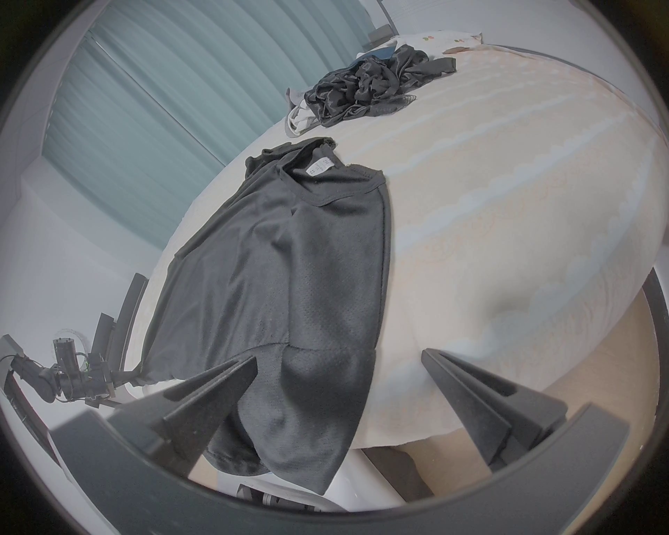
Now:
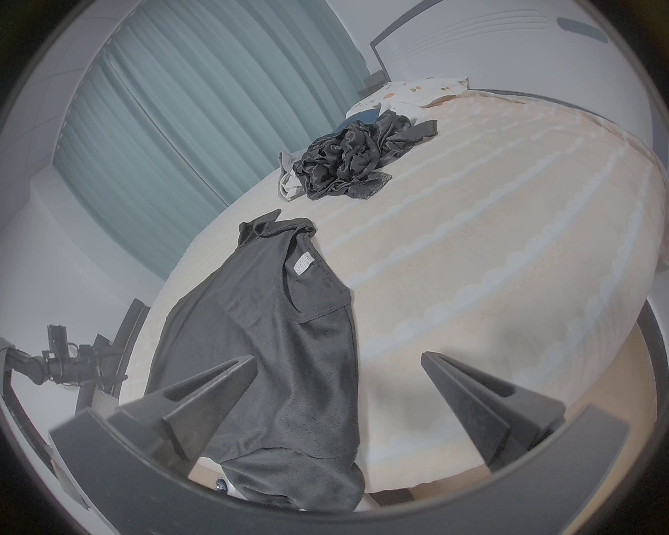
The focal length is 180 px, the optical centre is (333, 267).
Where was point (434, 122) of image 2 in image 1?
[453, 60]
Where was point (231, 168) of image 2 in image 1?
[228, 127]
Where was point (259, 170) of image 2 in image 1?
[258, 128]
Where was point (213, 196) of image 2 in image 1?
[211, 159]
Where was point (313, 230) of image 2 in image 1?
[332, 143]
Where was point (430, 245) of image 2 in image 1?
[474, 137]
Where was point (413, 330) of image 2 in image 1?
[480, 199]
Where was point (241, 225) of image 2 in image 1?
[248, 159]
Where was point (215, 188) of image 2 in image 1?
[212, 149]
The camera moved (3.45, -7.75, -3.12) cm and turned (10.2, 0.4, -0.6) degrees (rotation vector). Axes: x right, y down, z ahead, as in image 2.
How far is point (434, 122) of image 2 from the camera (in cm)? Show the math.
Match in image 1: (453, 60)
Lens distortion: too large to triangulate
Depth by eye ≈ 30.7 cm
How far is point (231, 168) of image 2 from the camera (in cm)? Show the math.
Match in image 1: (228, 127)
Lens distortion: too large to triangulate
Depth by eye ≈ 134.7 cm
